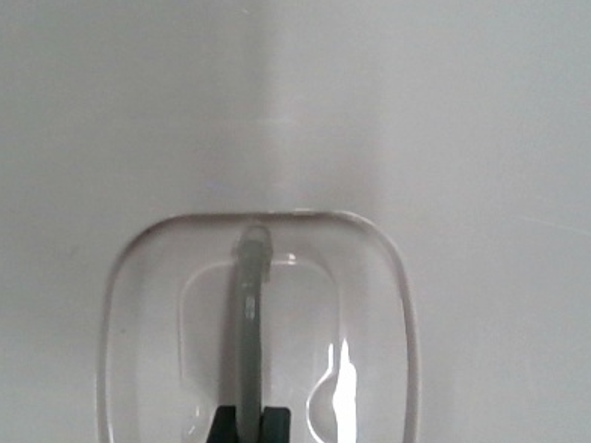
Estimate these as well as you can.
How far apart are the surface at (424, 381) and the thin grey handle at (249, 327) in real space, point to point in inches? 2.8
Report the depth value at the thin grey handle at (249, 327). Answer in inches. 6.8
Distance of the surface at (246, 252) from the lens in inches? 7.4
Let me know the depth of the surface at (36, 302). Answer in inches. 7.5
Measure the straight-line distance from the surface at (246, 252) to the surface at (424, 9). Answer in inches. 3.8
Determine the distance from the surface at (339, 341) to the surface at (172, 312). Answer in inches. 2.3
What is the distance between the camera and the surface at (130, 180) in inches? 7.5
